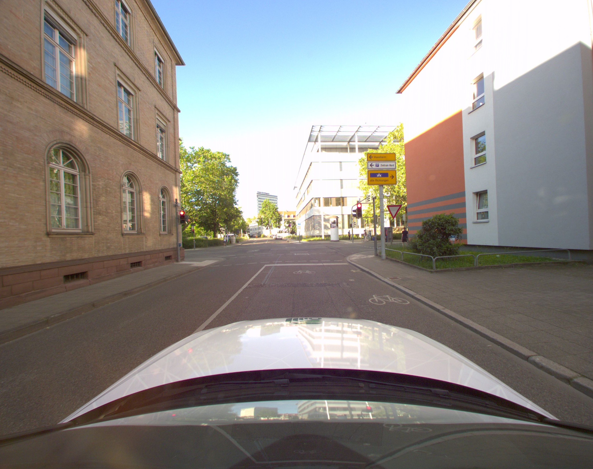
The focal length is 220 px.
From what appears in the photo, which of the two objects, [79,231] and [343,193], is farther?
[343,193]

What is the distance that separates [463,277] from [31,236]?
12.0 m

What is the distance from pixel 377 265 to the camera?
9.79m

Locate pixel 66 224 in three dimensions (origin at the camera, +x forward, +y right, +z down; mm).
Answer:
(7155, -7565, -292)

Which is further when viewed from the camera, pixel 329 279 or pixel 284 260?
pixel 284 260

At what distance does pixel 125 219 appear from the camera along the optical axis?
10.0 m

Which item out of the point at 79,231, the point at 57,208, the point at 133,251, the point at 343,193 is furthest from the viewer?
the point at 343,193

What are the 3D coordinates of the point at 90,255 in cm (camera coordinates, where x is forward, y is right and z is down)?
(776, -735, 76)

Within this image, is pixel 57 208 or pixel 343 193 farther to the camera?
pixel 343 193

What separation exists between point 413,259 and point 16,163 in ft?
42.6

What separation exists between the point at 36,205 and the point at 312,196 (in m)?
42.6

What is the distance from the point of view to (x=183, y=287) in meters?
7.42

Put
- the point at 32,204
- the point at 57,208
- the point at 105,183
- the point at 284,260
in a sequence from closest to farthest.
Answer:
1. the point at 32,204
2. the point at 57,208
3. the point at 105,183
4. the point at 284,260

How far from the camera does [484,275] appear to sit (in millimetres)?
6615

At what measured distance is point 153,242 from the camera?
11.7 m

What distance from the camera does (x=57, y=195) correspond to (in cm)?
704

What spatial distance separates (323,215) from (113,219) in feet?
120

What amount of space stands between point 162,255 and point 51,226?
20.2 ft

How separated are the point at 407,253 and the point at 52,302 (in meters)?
12.6

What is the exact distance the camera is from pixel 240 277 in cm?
831

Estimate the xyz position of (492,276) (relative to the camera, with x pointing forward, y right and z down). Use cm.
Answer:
(639, 552, 124)

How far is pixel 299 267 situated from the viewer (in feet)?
33.4

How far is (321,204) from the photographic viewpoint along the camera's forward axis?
4324cm
